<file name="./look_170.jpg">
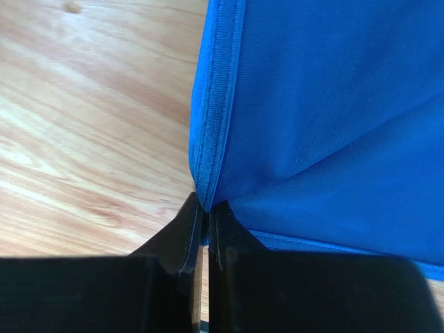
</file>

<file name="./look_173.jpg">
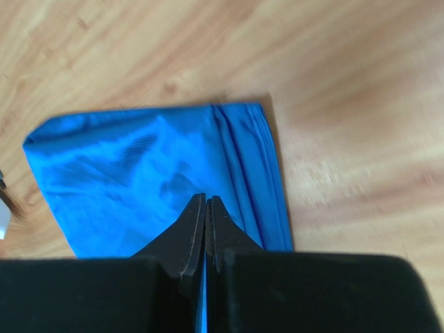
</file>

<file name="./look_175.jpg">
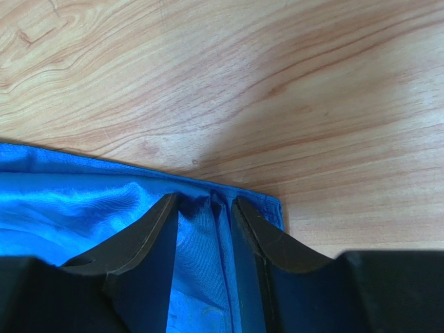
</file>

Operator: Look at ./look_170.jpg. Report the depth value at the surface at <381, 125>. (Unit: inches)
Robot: 5.3
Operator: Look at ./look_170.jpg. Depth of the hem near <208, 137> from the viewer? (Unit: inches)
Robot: 5.1
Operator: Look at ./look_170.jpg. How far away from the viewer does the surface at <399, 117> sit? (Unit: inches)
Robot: 5.2
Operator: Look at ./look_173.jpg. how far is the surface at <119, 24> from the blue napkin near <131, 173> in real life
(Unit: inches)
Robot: 4.4
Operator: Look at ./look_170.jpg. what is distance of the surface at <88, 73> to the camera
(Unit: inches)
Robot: 4.7
